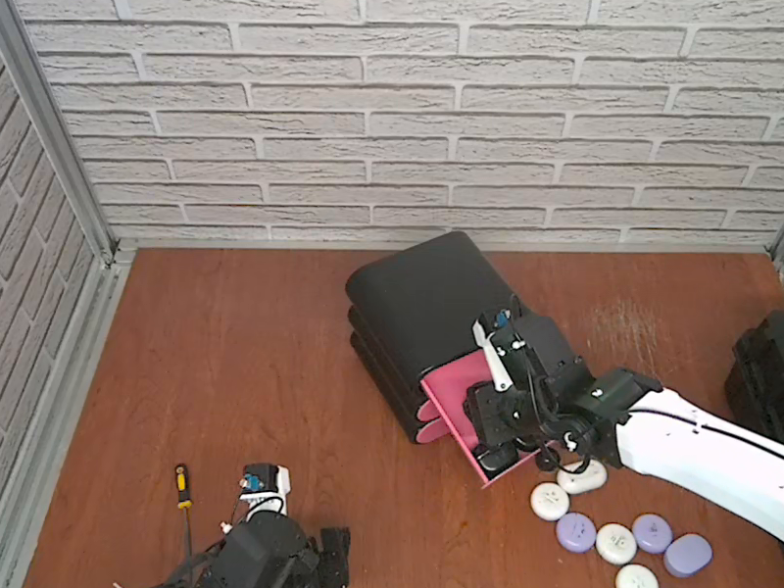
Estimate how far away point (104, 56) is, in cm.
99.6
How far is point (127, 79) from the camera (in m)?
1.02
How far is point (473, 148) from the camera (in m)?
1.11
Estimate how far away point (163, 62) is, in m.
1.00
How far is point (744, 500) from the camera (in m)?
0.53
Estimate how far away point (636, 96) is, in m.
1.04
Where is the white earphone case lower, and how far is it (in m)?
(636, 585), 0.853 m
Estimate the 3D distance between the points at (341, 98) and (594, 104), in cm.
37.6
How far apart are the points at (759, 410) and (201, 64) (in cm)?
88.9
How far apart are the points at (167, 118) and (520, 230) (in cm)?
60.6
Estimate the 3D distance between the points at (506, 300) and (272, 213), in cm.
47.9
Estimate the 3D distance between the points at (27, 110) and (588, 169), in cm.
84.9
